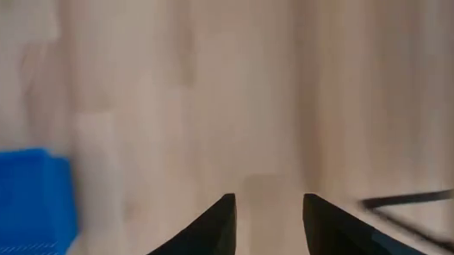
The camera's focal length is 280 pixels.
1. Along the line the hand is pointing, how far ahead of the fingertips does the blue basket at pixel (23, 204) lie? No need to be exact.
Estimated 17 centimetres.
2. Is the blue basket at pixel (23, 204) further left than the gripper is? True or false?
true
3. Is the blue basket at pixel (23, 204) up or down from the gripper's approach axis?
You'd move down.
